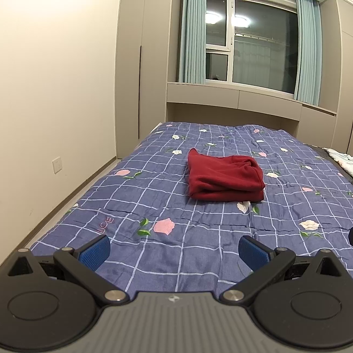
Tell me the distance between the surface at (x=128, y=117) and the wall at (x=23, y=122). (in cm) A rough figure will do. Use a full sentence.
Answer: A straight line from the surface at (x=128, y=117) to the wall at (x=23, y=122) would be 121 cm long.
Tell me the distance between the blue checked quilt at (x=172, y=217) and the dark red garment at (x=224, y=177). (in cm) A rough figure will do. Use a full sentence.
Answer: A straight line from the blue checked quilt at (x=172, y=217) to the dark red garment at (x=224, y=177) would be 16 cm long.
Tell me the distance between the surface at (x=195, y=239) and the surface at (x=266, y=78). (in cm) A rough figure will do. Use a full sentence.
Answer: A straight line from the surface at (x=195, y=239) to the surface at (x=266, y=78) would be 265 cm long.
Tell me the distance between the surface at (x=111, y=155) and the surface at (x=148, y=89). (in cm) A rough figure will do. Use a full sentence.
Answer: A straight line from the surface at (x=111, y=155) to the surface at (x=148, y=89) would be 78 cm long.
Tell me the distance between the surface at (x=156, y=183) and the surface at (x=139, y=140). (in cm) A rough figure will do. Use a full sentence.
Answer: A straight line from the surface at (x=156, y=183) to the surface at (x=139, y=140) would be 161 cm long.
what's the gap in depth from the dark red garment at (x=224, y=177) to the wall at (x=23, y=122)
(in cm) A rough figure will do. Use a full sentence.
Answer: Compared with the dark red garment at (x=224, y=177), the wall at (x=23, y=122) is farther from the lens by 39 cm.
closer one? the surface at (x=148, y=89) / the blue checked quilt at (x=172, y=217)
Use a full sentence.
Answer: Out of the surface at (x=148, y=89) and the blue checked quilt at (x=172, y=217), closest to the camera is the blue checked quilt at (x=172, y=217).
